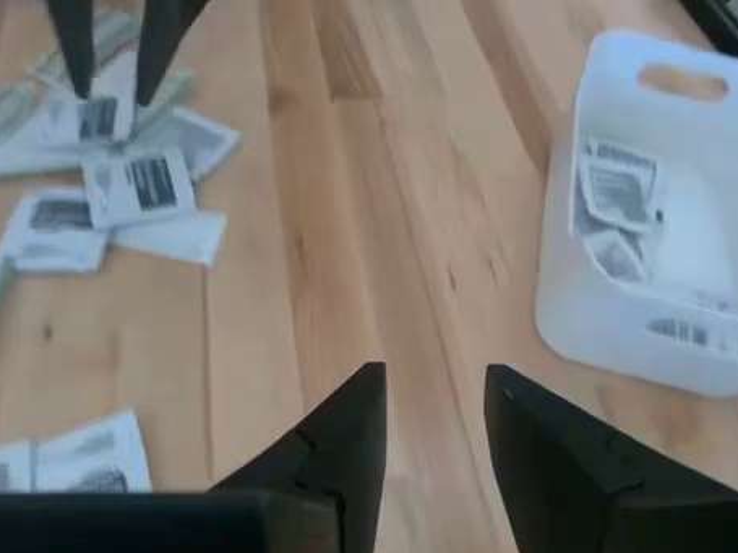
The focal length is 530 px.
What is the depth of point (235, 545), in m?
0.04
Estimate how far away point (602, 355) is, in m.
0.28
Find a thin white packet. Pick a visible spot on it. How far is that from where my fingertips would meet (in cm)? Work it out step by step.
Where the fingertips would meet: pixel (443, 380), depth ~ 10.9 cm
Thin white packet: pixel (52, 242), depth ~ 28.3 cm
Forward = object depth - fingertip depth = 28.3 - 10.9 = 17.4 cm
Right of the fingertips ~ -19.5 cm
Down from the fingertips ~ -4.5 cm
Distance = sqrt(forward**2 + right**2 + down**2) = sqrt(17.4**2 + (-19.5)**2 + (-4.5)**2) = 26.5 cm
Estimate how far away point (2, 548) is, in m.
0.04
